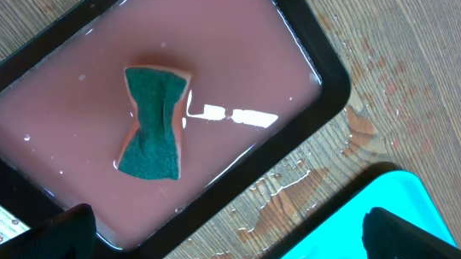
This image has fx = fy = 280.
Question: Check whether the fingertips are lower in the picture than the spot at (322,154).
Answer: yes

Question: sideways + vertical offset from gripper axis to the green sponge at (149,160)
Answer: 64 mm left, 54 mm down

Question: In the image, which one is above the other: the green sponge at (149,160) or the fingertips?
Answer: the green sponge at (149,160)

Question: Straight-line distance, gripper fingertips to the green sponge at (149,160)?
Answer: approximately 143 mm

